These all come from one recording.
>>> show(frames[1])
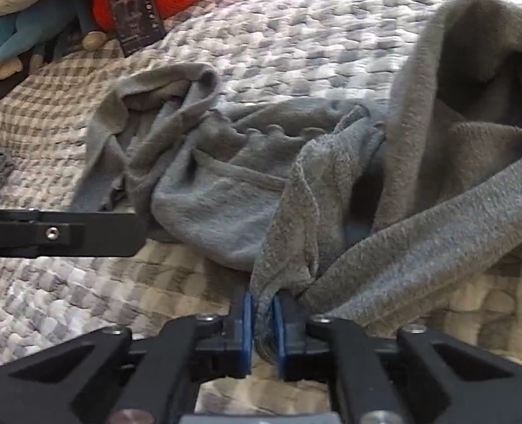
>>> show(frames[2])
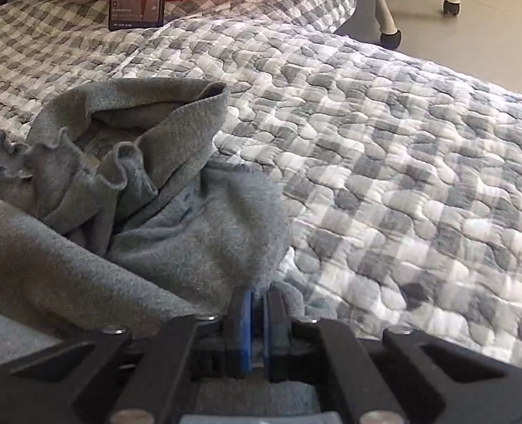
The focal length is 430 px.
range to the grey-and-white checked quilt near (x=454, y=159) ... 10 inches
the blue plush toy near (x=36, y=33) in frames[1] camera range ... 27 inches
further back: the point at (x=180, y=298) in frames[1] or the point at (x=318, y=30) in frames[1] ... the point at (x=318, y=30) in frames[1]
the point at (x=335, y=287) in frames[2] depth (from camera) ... 8 inches
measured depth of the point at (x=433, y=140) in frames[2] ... 11 inches
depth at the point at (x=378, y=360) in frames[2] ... 3 inches
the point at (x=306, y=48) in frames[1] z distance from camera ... 14 inches
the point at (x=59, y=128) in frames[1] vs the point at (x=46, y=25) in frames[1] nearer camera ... the point at (x=59, y=128) in frames[1]
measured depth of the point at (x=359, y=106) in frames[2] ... 12 inches
